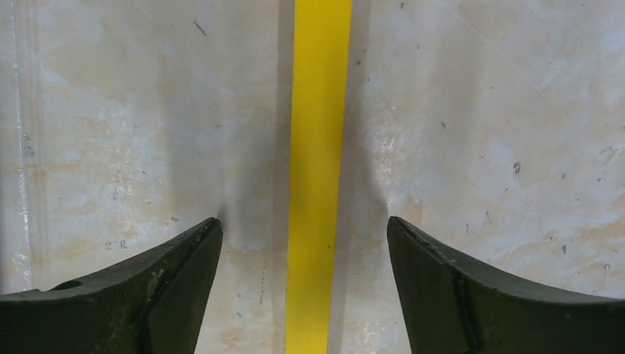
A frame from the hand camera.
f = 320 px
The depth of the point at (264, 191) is 5.8 in.
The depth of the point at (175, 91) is 5.3 in.
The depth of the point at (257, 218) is 6.0 in.
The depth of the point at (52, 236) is 5.8 in.
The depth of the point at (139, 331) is 3.1 in.
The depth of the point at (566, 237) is 6.5 in.
